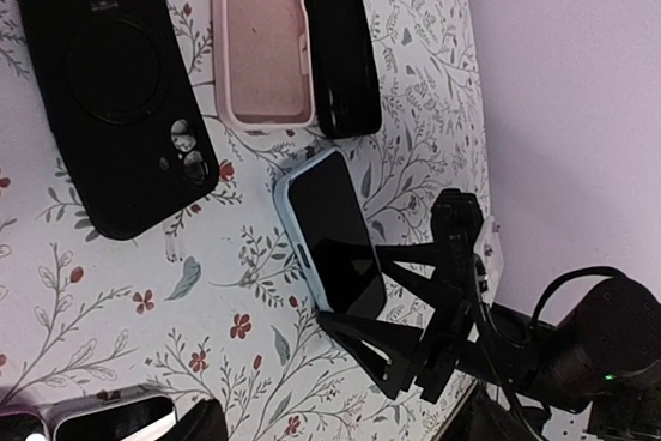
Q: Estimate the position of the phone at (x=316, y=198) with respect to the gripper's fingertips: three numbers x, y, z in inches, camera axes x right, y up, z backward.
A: [-0.8, 2.5, -7.2]
